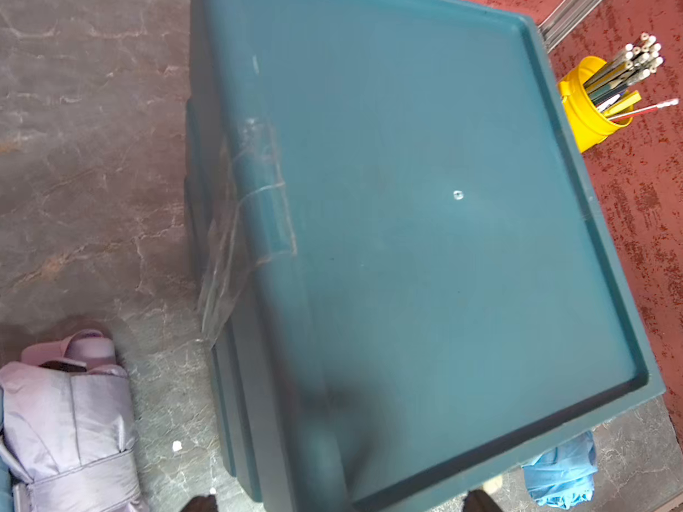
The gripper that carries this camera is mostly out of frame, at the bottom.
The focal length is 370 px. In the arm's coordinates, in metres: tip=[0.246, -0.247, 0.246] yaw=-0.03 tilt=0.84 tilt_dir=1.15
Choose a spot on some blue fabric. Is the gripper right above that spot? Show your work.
Blue fabric: pixel (558, 476)
Going straight down, the gripper lands at: (319, 500)
Offset right in the picture ≈ 0.280 m
Offset up in the picture ≈ -0.025 m, after correcting for the viewing angle (in raw pixels, the point is above the landing spot)
Picture right, in the arm's axes = (cos(yaw), sin(yaw)) = (cos(-0.03), sin(-0.03)) = (1.000, -0.030)
Picture up, in the arm's axes = (-sin(yaw), cos(yaw)) = (0.030, 1.000)
Move = offset right × picture right + offset up × picture up = 0.280 × (1.000, -0.030) + (-0.025) × (0.030, 1.000) = (0.279, -0.033) m
Target = tip + move = (0.246, -0.247) + (0.279, -0.033) = (0.525, -0.280) m
Distance to move = √(0.279² + (-0.033)²) = 0.281 m
Lined up (within 0.02 m)? 0.281 ≥ 0.02, so no
